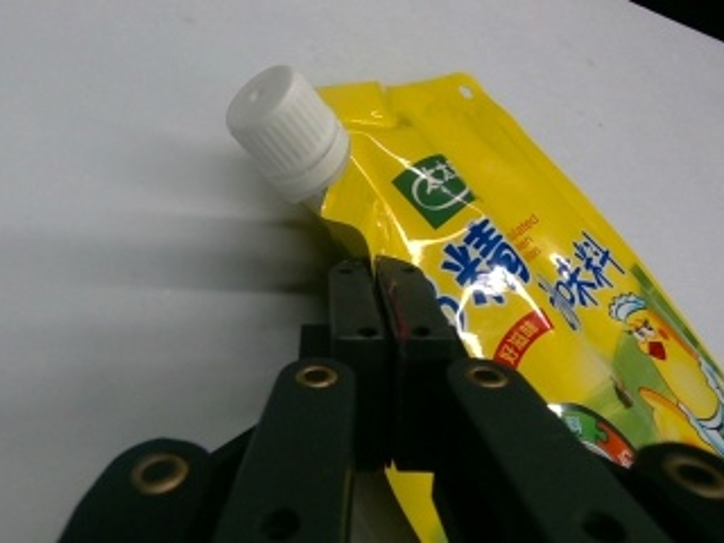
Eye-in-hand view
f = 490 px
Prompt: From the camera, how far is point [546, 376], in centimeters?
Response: 11.0

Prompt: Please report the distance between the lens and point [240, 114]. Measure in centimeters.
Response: 9.5

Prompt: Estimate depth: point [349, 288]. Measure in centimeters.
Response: 9.6

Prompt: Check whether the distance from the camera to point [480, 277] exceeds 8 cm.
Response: yes

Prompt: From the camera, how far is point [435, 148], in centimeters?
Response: 13.8

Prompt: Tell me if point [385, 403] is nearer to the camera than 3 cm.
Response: no

